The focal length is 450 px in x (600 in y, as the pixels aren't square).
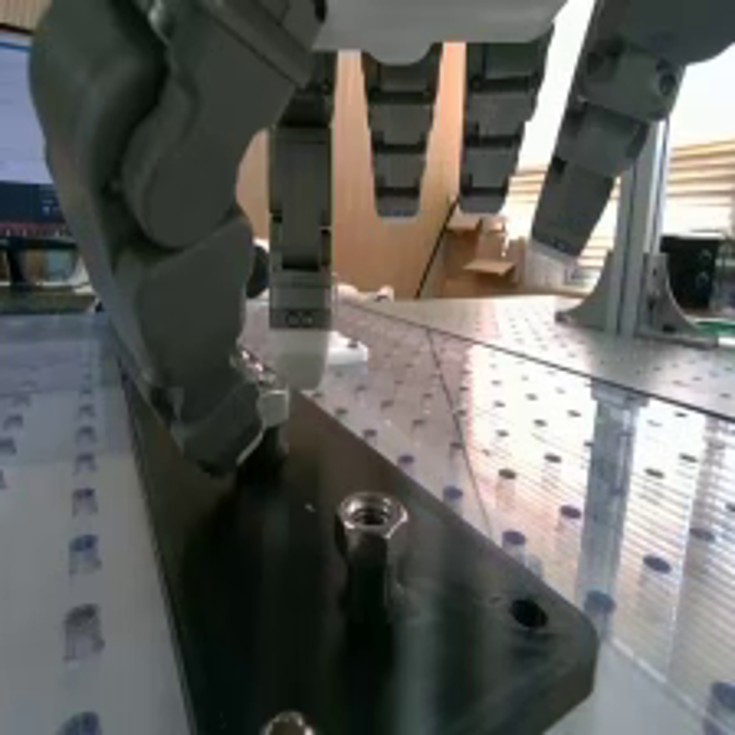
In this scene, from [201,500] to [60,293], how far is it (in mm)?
972

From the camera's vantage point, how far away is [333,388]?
23.5 centimetres

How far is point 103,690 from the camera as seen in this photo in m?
0.076

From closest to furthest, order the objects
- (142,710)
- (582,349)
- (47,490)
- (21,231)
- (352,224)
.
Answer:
(142,710)
(47,490)
(582,349)
(21,231)
(352,224)

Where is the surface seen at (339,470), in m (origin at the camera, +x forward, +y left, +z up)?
(0.137, 0.010, -0.024)

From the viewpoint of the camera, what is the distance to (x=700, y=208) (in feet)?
7.308

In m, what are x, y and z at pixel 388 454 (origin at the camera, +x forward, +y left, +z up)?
(0.166, -0.006, -0.025)

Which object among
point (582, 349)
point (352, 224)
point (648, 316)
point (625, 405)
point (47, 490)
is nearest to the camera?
point (47, 490)

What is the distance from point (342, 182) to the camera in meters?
2.918

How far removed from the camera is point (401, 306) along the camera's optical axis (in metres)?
0.544

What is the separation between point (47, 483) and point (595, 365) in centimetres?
30.8

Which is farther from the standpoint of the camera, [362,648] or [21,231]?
[21,231]

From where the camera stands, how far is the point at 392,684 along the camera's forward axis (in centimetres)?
7.2

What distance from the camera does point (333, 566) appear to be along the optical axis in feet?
0.320

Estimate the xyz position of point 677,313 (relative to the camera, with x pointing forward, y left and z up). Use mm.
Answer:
(419, -287, 37)

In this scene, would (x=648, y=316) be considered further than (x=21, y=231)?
No

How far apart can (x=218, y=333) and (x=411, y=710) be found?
59mm

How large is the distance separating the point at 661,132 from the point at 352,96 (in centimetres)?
277.0

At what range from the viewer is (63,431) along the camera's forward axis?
0.564 ft

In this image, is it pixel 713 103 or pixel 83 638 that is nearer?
pixel 83 638

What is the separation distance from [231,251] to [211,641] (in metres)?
0.052

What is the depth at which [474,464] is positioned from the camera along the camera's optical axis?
161 mm

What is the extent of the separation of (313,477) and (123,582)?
0.172 feet
